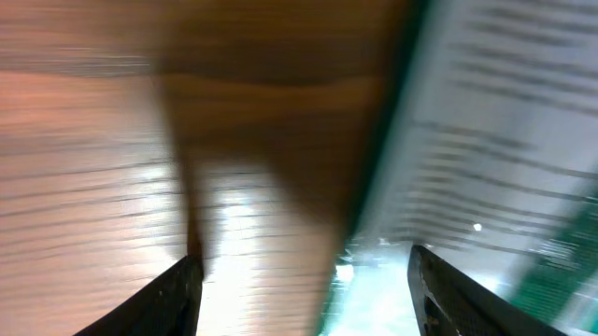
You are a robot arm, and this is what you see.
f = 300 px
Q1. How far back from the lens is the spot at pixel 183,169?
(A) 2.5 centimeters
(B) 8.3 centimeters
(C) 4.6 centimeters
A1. (B)

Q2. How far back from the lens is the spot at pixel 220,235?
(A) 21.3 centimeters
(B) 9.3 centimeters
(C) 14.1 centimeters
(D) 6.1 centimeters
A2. (B)

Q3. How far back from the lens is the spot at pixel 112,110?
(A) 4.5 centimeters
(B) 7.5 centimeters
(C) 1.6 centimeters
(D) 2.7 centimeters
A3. (B)

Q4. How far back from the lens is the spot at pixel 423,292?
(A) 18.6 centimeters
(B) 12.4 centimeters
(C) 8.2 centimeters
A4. (C)

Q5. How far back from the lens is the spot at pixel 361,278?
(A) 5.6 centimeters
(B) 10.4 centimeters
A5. (B)

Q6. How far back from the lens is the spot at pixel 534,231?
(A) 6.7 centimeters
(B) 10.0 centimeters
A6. (B)

